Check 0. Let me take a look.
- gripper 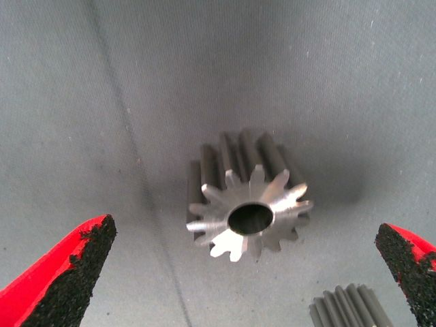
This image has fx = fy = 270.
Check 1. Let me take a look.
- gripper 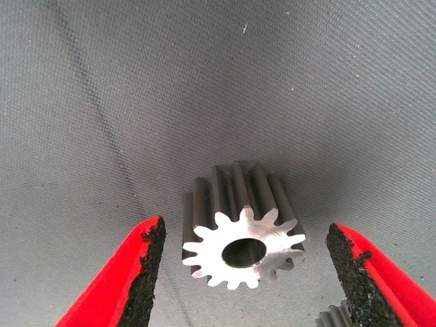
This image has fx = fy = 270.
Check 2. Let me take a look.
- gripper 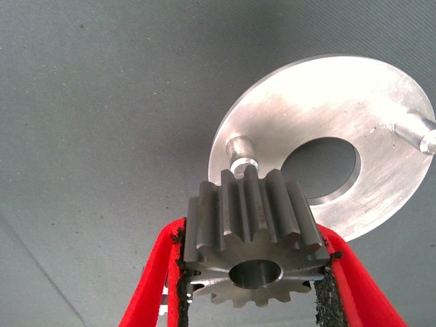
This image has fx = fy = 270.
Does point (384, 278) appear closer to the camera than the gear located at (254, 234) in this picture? no
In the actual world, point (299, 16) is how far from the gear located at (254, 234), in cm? 10.6
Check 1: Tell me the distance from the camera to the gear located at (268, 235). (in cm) 8.3
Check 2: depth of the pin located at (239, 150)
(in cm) 13.4
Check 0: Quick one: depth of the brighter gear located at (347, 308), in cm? 14.8
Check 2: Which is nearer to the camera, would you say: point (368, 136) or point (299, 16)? point (299, 16)
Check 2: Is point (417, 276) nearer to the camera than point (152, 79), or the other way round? point (152, 79)
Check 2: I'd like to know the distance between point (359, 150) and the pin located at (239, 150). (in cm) 7.3
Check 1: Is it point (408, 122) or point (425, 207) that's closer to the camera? point (408, 122)
